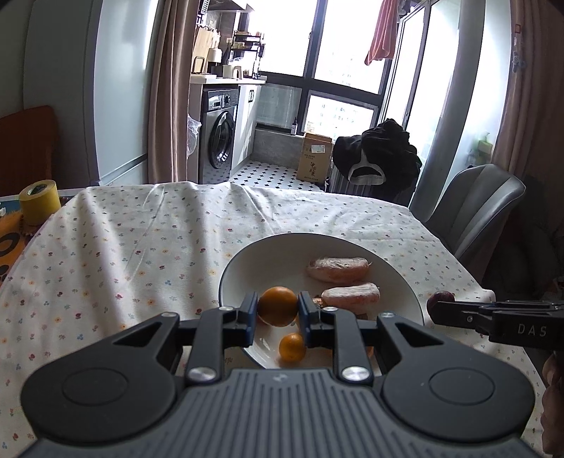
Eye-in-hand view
The z-distance from the camera to the surface at (312, 22) is 78.8 inches.
The camera is separated from the little kumquat near (292, 348) by 7.9 inches.
Of the white plate near (275, 247) and the surface at (268, 200), the camera is closer to the white plate near (275, 247).
The surface at (143, 39) lies at roughly 27.8 inches from the camera.
From the little kumquat near (292, 348) to the white plate near (275, 247) it is 5.0 inches.
